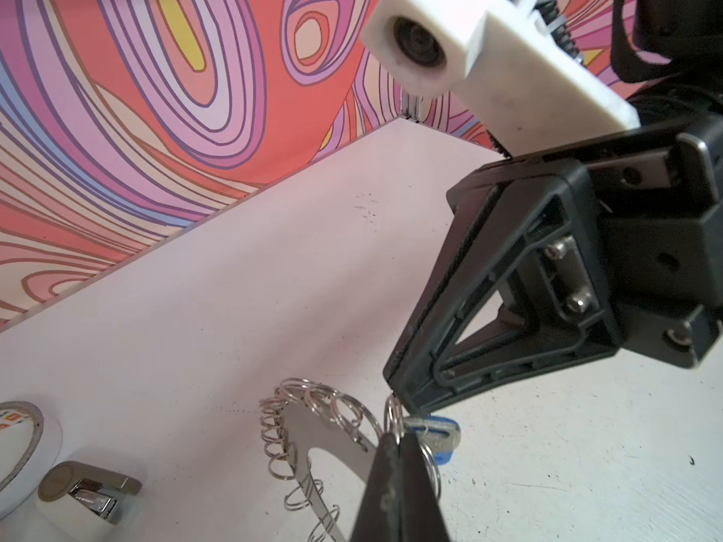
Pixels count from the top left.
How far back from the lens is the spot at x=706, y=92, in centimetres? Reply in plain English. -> 11.7cm or so.
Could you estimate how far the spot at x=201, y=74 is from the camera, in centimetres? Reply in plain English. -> Estimated at 50.0cm.
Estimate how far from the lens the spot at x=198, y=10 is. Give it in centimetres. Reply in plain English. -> It's about 46.5cm away.
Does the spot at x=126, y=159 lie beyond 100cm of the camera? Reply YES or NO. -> NO
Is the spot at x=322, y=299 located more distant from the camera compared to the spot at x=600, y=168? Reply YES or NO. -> YES
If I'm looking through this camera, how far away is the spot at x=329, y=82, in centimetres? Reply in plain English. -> I'd say 65.0cm.
